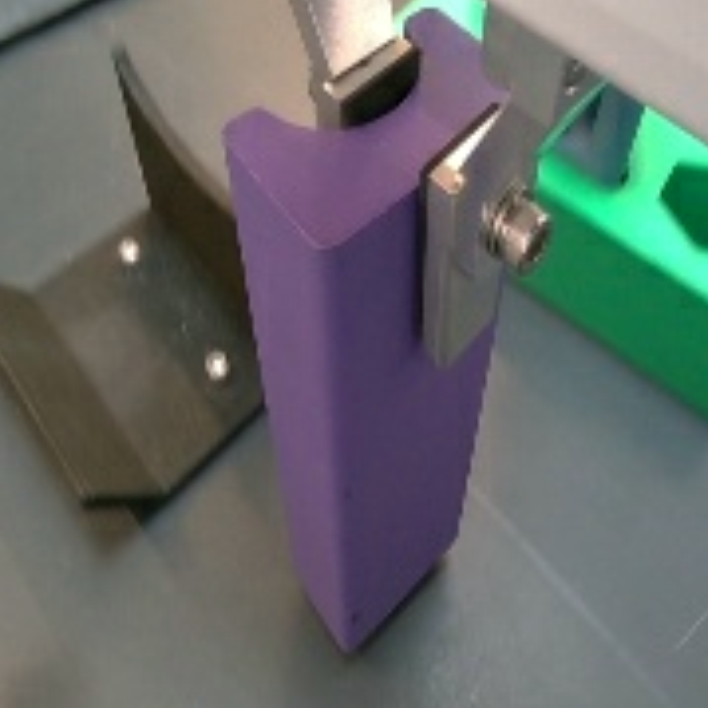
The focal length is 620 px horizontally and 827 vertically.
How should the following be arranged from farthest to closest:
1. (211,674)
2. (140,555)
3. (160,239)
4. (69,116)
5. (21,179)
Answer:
(69,116) → (21,179) → (160,239) → (140,555) → (211,674)

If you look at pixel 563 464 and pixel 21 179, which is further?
pixel 21 179

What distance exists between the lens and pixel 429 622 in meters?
0.241

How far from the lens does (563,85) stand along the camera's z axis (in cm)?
10.3

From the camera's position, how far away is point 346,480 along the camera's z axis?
6.46 inches

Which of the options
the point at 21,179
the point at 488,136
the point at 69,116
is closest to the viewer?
the point at 488,136

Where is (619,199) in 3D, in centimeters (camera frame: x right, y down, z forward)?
(12.4, -5.4, 28.4)

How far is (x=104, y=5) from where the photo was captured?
0.453 metres

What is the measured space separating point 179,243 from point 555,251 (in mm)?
192

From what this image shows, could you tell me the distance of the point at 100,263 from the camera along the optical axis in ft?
1.064

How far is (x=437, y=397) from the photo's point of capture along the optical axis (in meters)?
0.177

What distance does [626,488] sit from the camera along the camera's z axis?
0.269 meters

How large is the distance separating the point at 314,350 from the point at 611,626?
173mm

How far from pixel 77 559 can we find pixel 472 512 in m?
0.166

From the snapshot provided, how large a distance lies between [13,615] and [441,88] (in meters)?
0.223

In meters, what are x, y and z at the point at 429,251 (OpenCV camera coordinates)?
(0.016, -0.016, 0.132)

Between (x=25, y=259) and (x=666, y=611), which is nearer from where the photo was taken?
(x=666, y=611)

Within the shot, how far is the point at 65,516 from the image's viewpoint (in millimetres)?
265

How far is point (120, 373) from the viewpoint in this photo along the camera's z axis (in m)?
0.291

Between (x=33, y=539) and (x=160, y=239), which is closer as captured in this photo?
(x=33, y=539)

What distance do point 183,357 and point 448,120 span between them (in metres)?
0.195

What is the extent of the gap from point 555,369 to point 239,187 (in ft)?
0.689

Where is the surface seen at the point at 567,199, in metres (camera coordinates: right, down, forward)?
(0.099, -0.053, 0.285)
